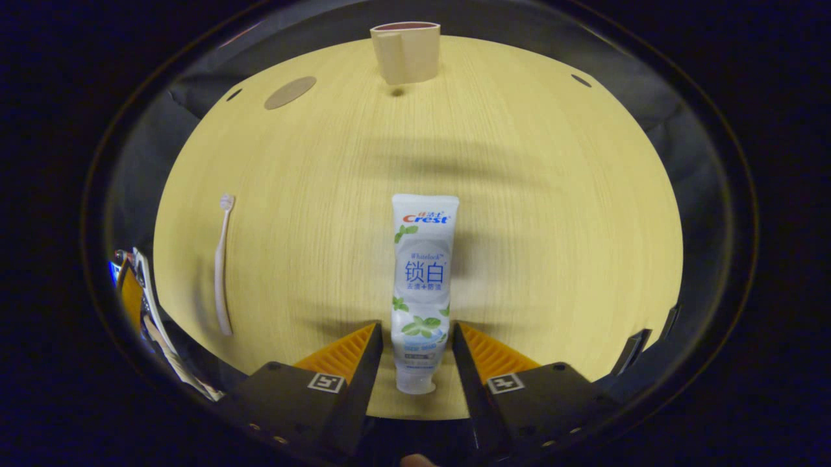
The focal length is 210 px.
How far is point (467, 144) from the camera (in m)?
0.145
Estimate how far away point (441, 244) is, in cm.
10.8
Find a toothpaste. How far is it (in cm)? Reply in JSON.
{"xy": [421, 285], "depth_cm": 10.6}
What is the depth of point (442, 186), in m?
0.141
